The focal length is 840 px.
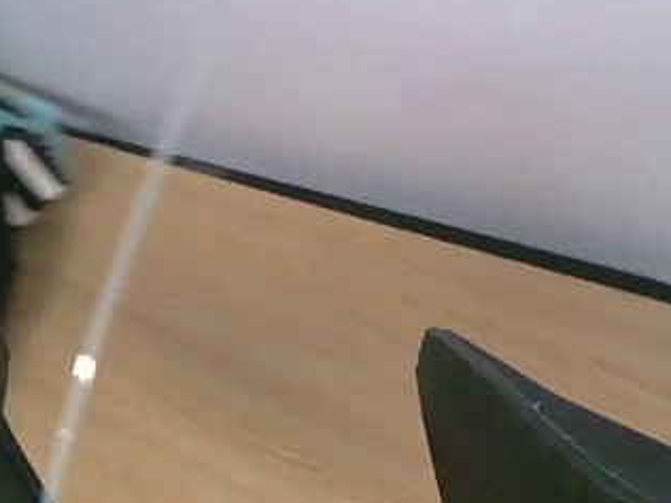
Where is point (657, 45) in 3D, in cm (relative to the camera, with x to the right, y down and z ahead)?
(20.7, -13.4, 56.6)

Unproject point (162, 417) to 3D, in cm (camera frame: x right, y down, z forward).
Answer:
(-13.2, 12.5, 62.2)

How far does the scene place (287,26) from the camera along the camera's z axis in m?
0.704

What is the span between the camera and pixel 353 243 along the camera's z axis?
0.734 m

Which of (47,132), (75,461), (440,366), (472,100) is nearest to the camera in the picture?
(440,366)

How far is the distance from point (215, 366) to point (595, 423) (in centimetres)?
56.7

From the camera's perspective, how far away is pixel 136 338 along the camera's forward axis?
0.682m

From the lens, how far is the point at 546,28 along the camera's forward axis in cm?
59.4

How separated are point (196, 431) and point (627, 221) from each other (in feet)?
1.202

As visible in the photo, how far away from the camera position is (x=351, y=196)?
2.642 feet

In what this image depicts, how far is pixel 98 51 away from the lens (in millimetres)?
851

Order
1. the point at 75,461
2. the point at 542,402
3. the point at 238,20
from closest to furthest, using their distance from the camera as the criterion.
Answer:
the point at 542,402, the point at 75,461, the point at 238,20

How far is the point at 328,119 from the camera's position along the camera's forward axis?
755 millimetres

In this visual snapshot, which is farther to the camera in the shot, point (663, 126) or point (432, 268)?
point (432, 268)

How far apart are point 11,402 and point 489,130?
0.439m

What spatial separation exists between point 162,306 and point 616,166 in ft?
1.235

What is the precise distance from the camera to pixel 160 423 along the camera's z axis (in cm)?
61.7

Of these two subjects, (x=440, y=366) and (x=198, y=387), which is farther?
(x=198, y=387)

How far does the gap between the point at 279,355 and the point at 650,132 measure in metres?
0.314

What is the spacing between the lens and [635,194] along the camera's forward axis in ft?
2.133

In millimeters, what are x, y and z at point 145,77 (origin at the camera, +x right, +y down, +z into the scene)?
(-196, -179, 840)

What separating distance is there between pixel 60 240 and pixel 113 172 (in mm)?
105
